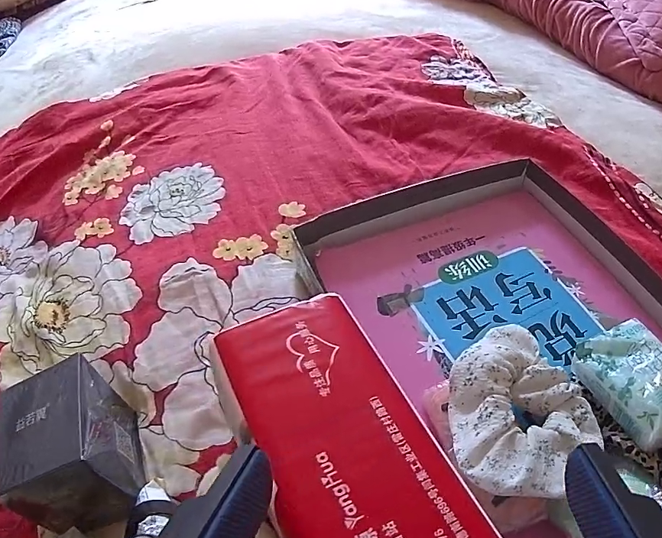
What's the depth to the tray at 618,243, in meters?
Roughly 0.316 m.

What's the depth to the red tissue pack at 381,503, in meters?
Roughly 0.156 m.

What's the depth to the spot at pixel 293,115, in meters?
Roughly 0.509 m.

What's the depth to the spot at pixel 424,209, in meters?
Roughly 0.373 m.

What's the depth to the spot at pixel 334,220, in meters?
Roughly 0.344 m.

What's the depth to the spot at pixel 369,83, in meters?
Roughly 0.531 m.

